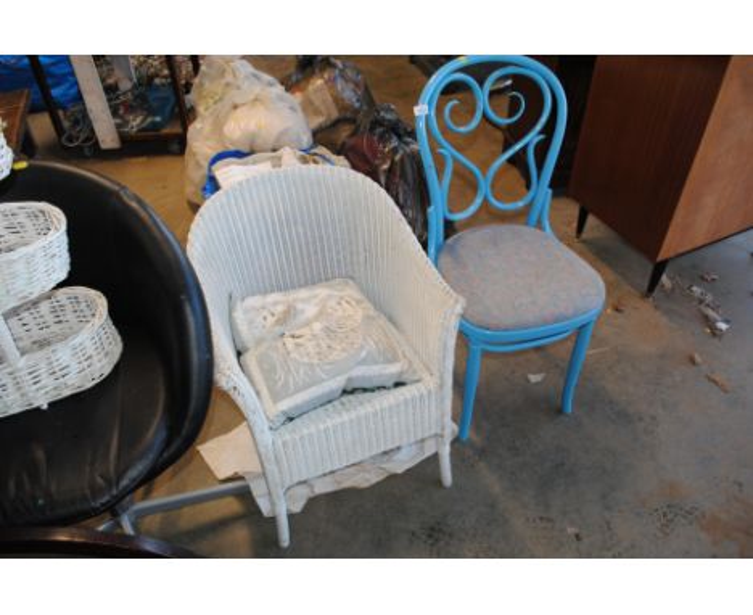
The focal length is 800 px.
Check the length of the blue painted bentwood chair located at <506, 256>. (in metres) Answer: 0.83 metres.
